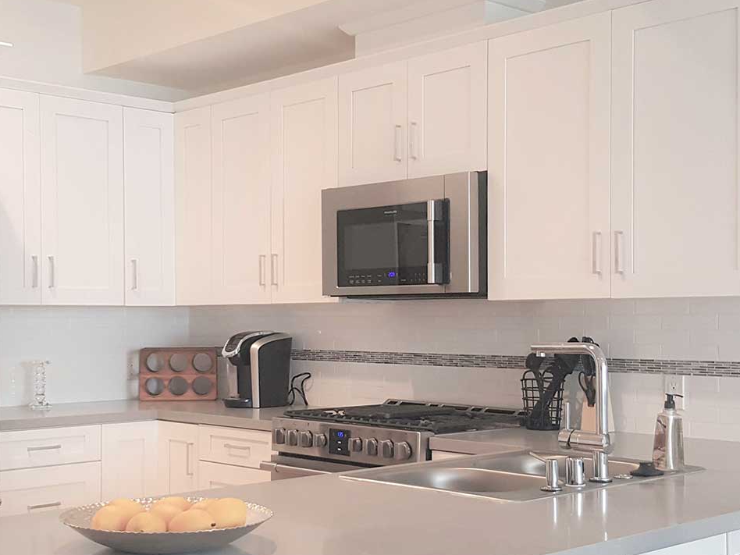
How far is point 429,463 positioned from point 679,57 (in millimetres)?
1428

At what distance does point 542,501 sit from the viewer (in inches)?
88.8

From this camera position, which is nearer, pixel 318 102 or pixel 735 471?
pixel 735 471

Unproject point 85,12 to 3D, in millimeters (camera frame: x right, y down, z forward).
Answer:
(-1362, -1264, 5084)

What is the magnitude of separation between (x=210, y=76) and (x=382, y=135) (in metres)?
1.47

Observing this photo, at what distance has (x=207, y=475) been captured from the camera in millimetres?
4396

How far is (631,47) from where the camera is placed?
3.30 m

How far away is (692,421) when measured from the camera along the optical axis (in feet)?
11.4

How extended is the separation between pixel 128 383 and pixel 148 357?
0.20 m

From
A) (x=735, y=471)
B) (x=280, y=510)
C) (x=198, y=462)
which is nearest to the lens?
(x=280, y=510)

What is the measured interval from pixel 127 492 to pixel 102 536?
9.78 feet

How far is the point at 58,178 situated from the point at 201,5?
38.2 inches

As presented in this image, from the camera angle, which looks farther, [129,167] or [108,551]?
[129,167]

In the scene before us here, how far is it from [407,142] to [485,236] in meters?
0.49

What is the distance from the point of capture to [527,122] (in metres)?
3.55

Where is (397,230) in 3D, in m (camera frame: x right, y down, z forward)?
(0.10, -0.17, 3.87)

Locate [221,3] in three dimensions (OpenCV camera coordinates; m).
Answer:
(-0.62, -1.13, 4.42)

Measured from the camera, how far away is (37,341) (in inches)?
193

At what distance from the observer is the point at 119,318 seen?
5212 millimetres

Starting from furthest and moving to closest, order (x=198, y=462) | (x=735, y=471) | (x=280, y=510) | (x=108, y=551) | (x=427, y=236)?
(x=198, y=462) → (x=427, y=236) → (x=735, y=471) → (x=280, y=510) → (x=108, y=551)

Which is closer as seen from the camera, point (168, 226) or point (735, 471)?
point (735, 471)

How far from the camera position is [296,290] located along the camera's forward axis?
439 cm

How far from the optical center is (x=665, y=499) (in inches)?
90.4
